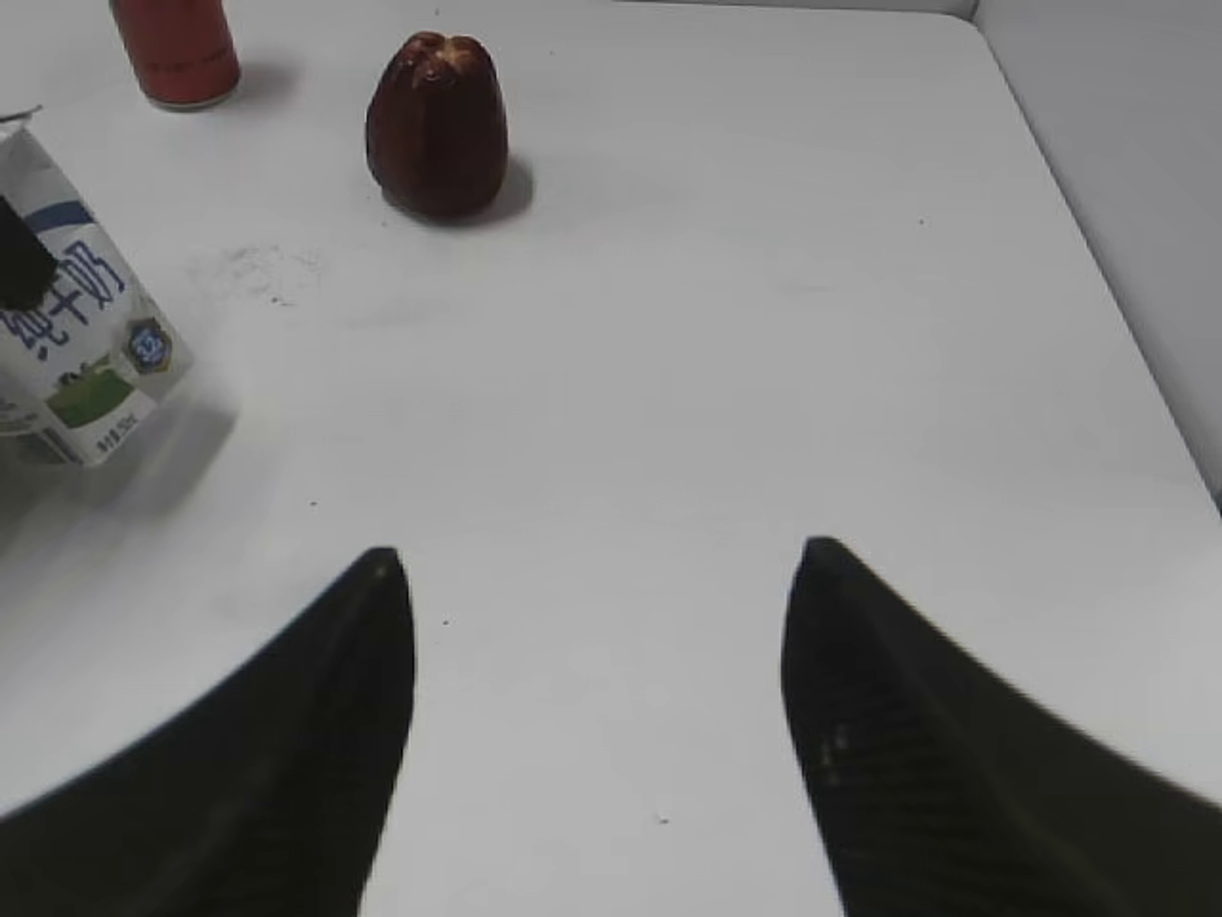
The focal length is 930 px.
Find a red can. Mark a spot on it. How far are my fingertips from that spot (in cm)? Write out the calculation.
Where the fingertips would meet: pixel (606, 620), depth ≈ 12.1 cm
Red can: pixel (178, 46), depth ≈ 52.0 cm
Ahead = object depth − fingertip depth = 52.0 − 12.1 = 39.9 cm
Right of the fingertips ≈ -23.9 cm
Down from the fingertips ≈ -23.3 cm
Distance = √(ahead² + right² + down²) = √(39.9² + (-23.9)² + (-23.3)²) = 52.0 cm
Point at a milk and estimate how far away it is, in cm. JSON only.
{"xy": [77, 325], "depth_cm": 32.9}
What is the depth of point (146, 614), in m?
0.348
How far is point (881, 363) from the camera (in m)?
0.411
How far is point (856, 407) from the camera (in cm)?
39.6
